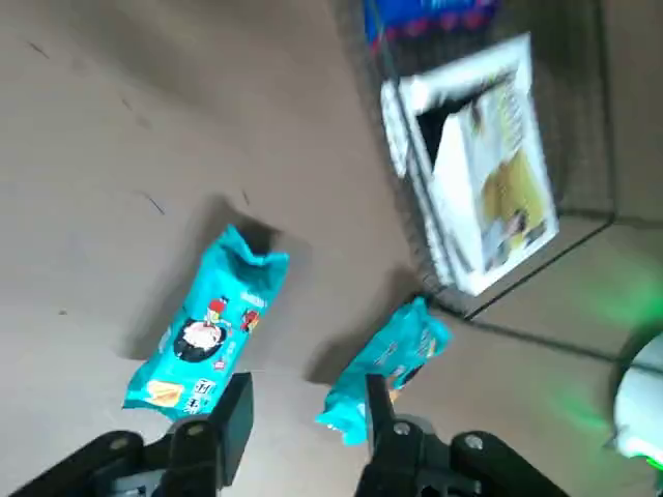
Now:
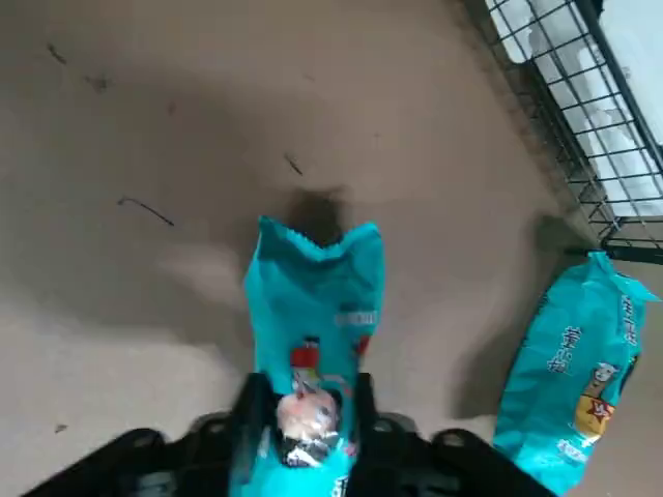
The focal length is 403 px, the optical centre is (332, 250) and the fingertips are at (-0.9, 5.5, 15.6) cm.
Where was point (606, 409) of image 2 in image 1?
[392, 391]
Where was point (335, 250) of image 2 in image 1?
[260, 260]
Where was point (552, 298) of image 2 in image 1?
[391, 321]
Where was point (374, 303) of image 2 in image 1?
[268, 297]
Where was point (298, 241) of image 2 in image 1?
[243, 246]
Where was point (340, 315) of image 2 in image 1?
[246, 294]
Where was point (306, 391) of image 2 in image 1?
[209, 324]
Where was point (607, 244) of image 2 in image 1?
[435, 296]
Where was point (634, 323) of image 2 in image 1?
[426, 346]
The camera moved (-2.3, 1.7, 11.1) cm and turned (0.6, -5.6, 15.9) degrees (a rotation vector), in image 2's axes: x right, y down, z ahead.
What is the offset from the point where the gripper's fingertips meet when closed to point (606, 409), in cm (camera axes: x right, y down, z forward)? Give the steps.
In image 1: (392, 391)
Lens distortion: small
With the camera's turn undone = (392, 391) rotated by (-0.6, 5.6, -15.9) degrees = (471, 371)
Shift in x = 471 - 606 = -135 px
Pixels from centre = 471 - 332 = 139 px
Depth = (focal length × move right - pixels from centre × move ahead) / shift = (403 × (-2.3) - 139 × 11.1) / (-135) = (-926.9 - 1542.9) / (-135) = -2469.8 / (-135) = 18.3 cm
Right of the camera ≈ 12.6 cm
Down from the camera ≈ 7.3 cm
From the fingertips = (right, down, depth) - fingertips = (12.6, 7.3, 18.3) - (-0.9, 5.5, 15.6) = (13.5, 1.8, 2.7) cm
Between the fingers? no
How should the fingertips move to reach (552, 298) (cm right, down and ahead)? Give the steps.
In image 1: (391, 321)
Lens distortion: small
With the camera's turn undone = (391, 321) rotated by (-0.6, 5.6, -15.9) degrees = (450, 302)
Shift in x = 450 - 552 = -102 px
Pixels from centre = 450 - 332 = 118 px
Depth = (focal length × move right - pixels from centre × move ahead) / shift = (403 × (-2.3) - 118 × 11.1) / (-102) = (-926.9 - 1309.8) / (-102) = -2236.7 / (-102) = 21.9 cm
Right of the camera = (x - centre x) × depth / focal length = (552 - 332) × 21.9 / 403 = 12.0 cm
Down from the camera = (y - centre y) × depth / focal length = (298 - 250) × 21.9 / 403 = 2.6 cm
From the fingertips = (right, down, depth) - fingertips = (12.0, 2.6, 21.9) - (-0.9, 5.5, 15.6) = (12.9, -2.9, 6.3) cm
Between the fingers? no
